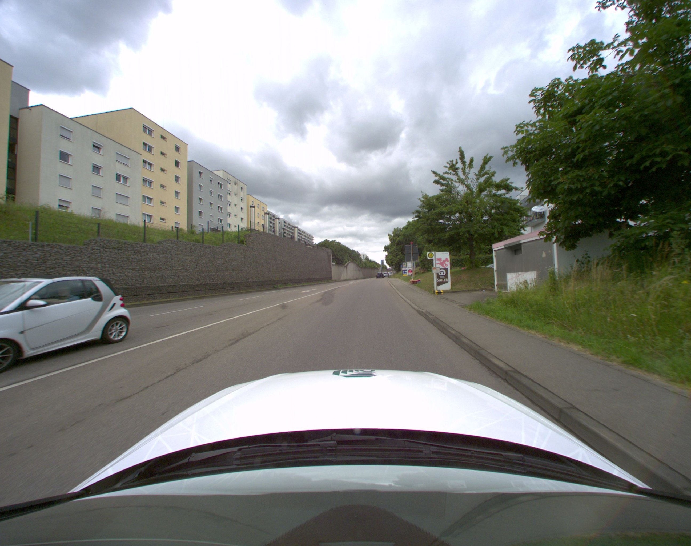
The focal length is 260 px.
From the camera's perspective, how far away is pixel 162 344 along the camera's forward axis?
18.3ft

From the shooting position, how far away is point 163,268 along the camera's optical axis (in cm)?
1589

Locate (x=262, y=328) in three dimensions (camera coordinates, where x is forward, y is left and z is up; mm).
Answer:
(6999, 2383, -1518)

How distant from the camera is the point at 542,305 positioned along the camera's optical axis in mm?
6283

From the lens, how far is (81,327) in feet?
17.2

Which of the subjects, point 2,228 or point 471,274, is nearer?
point 2,228

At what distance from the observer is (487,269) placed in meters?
17.4

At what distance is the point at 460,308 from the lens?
8591mm

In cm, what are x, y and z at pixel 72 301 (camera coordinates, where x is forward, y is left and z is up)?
(508, 545, -58)

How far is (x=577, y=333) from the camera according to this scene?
4.66 metres

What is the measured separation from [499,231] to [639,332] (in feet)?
58.4

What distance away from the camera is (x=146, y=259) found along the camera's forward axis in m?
14.9

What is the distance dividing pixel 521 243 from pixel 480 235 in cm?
567

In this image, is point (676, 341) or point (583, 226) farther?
point (583, 226)

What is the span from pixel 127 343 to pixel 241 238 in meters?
22.2

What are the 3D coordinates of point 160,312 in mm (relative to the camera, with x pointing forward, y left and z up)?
(10456, 7677, -1639)

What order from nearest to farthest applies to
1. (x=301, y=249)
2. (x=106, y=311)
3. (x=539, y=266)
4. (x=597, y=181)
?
1. (x=106, y=311)
2. (x=597, y=181)
3. (x=539, y=266)
4. (x=301, y=249)

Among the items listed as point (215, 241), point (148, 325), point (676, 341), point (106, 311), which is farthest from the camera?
point (215, 241)

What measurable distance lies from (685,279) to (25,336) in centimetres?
1138

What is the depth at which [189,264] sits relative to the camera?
18.1m

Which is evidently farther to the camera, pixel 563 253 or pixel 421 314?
pixel 563 253

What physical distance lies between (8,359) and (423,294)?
14.2m

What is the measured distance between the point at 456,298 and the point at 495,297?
3.92 meters
